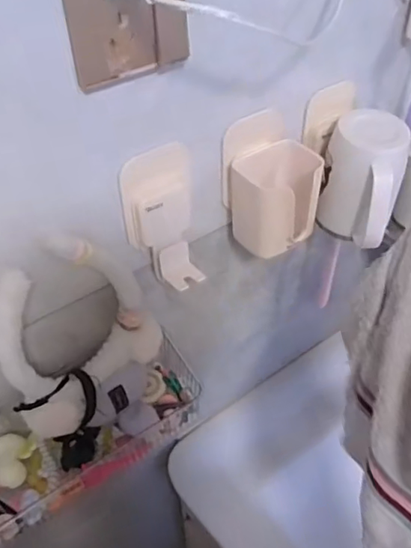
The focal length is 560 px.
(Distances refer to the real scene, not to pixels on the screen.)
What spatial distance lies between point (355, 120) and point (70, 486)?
0.432m

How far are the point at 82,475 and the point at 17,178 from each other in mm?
267

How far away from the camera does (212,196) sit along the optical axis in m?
0.542

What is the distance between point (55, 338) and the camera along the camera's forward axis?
520 millimetres

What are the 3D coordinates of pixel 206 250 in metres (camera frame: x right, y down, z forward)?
(0.002, -0.022, 0.587)

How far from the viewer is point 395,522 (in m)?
0.380

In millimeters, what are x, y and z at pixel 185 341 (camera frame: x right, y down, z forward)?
(-23, 82, 659)

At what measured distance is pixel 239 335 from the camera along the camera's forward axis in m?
0.736

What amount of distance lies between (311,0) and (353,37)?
84 mm

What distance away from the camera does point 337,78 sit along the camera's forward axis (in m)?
0.562

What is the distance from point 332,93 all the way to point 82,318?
0.324 meters

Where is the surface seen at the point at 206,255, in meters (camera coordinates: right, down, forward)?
(0.002, -0.017, 0.594)

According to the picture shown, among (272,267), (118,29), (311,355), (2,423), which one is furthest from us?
(311,355)

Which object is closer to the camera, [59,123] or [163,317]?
[59,123]

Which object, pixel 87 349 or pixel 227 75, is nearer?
pixel 227 75

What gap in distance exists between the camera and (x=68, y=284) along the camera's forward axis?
49.7 centimetres

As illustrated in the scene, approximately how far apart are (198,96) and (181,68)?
0.102 ft

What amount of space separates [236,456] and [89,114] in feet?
1.676

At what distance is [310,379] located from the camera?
0.809m

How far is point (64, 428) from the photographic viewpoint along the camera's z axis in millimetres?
496

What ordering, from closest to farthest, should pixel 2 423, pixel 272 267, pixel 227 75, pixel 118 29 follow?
1. pixel 118 29
2. pixel 227 75
3. pixel 2 423
4. pixel 272 267

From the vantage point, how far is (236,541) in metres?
0.677

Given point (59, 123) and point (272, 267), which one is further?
point (272, 267)
